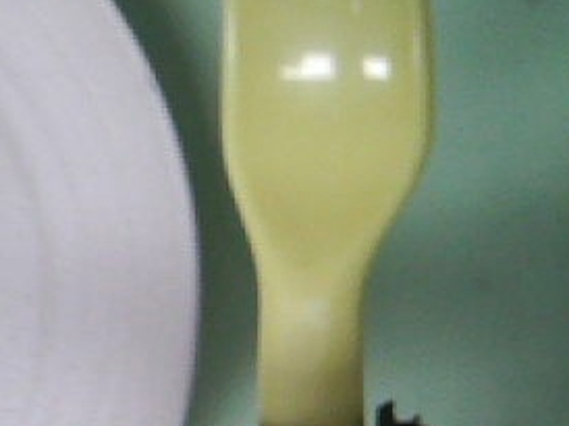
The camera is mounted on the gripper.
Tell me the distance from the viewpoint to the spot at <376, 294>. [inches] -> Roughly 8.9 in.
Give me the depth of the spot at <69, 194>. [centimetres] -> Roughly 23.3 cm from the viewpoint.
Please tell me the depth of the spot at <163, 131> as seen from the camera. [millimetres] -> Around 217 mm.
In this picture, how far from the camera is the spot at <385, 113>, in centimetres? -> Its depth is about 12.2 cm.
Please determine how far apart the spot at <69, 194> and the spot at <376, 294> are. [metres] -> 0.073 m
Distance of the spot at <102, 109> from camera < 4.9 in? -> Nope
